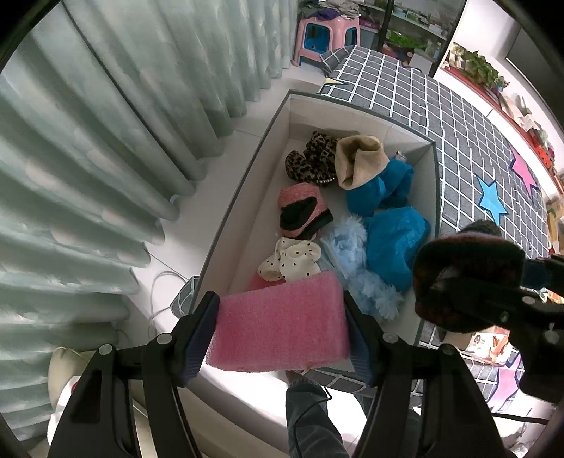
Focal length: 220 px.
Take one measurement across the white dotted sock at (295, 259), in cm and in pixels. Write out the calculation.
Real size ≈ 5.6 cm
Endpoints: (265, 259), (319, 259)
Size in pixels = 319 − 265 = 54 px
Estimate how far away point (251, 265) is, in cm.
26.1
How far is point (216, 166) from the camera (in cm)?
92.4
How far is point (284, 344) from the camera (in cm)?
8.4
